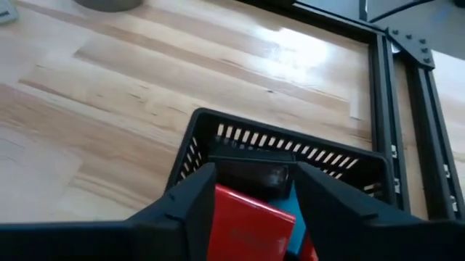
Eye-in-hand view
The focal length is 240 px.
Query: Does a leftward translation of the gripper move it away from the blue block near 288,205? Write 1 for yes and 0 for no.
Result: 1
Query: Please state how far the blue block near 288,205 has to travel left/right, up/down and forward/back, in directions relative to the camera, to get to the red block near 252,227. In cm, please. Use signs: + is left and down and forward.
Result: 2.7, 0.4, -2.7
